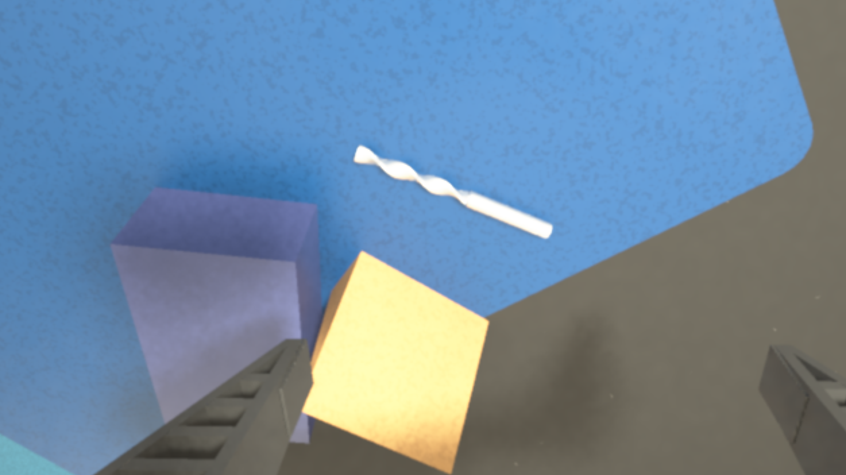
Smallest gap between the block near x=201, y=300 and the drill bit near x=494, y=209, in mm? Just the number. 27
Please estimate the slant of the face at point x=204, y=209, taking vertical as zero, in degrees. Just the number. 0
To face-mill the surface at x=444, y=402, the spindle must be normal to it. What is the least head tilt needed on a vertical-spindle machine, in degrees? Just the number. 69
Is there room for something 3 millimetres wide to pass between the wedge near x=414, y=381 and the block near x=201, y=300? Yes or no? yes
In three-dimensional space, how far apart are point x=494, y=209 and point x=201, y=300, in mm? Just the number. 110
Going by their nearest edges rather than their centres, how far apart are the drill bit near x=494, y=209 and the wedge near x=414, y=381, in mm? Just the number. 40
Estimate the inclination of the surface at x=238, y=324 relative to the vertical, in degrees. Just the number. 90
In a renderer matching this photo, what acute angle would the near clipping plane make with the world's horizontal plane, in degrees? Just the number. 34
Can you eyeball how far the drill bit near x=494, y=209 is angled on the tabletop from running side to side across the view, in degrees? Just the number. 22
